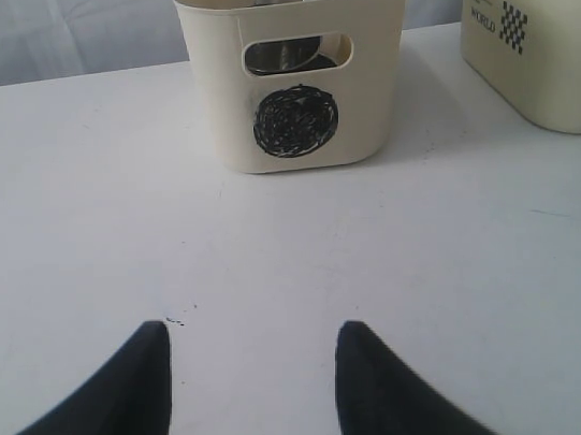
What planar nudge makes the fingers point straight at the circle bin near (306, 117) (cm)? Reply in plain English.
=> That's 4.2 cm right and 0.5 cm up.
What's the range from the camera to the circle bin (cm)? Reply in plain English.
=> Roughly 38.6 cm.
